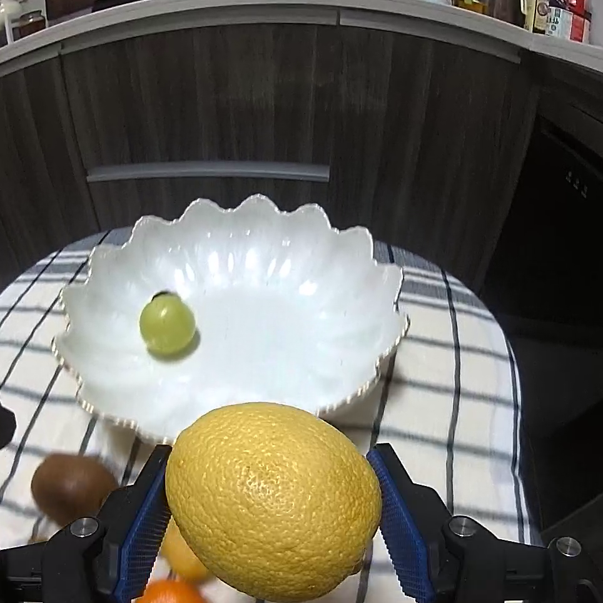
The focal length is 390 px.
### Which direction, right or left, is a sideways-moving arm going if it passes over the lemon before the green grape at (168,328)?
left

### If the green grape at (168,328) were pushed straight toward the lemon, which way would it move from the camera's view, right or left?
right

